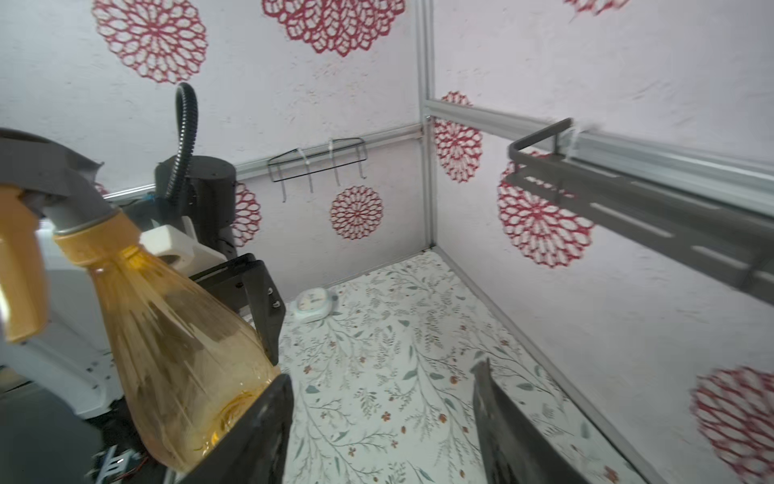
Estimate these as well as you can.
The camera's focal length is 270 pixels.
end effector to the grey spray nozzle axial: 63mm
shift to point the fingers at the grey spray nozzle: left 155mm, then up 53mm
